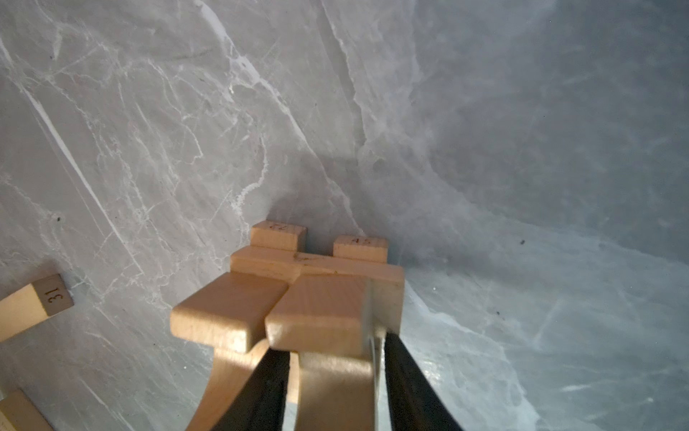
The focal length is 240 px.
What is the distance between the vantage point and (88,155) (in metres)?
0.152

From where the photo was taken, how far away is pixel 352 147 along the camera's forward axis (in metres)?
0.117

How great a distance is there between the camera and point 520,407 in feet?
0.389

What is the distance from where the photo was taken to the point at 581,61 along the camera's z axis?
94 mm

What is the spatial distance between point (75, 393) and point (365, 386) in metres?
0.261

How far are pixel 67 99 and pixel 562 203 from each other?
10.74 inches

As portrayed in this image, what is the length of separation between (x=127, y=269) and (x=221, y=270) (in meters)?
0.072

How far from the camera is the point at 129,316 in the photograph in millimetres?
165

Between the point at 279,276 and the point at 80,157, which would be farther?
the point at 80,157

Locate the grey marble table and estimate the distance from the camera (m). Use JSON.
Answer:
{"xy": [149, 111], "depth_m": 0.138}

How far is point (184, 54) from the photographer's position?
0.421 feet

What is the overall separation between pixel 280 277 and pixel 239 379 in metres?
0.041

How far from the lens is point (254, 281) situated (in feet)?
0.322

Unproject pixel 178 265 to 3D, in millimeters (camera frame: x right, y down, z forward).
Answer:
(-98, 33, 150)

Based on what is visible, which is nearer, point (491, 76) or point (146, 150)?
point (491, 76)

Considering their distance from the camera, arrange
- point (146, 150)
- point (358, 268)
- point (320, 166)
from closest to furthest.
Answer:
1. point (358, 268)
2. point (320, 166)
3. point (146, 150)

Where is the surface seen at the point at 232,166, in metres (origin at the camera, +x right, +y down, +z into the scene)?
(-0.057, -0.022, 0.132)

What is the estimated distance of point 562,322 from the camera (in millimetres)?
109
